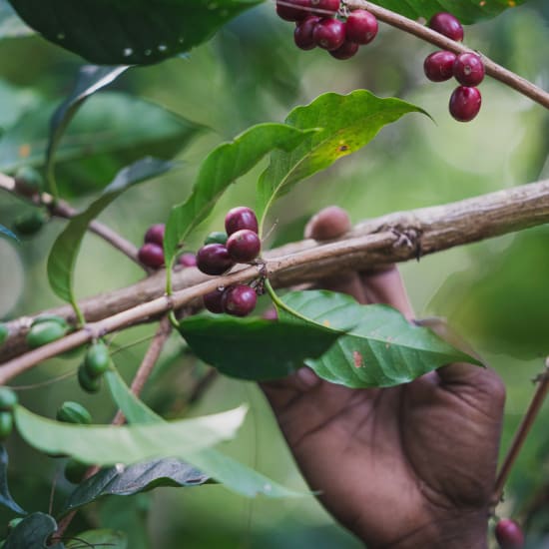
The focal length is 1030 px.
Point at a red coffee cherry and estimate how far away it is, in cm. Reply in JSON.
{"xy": [214, 259], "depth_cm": 41.0}
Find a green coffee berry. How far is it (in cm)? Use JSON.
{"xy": [45, 333], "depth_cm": 37.4}
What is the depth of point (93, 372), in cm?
37.4
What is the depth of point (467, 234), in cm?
48.4
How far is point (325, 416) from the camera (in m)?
0.57
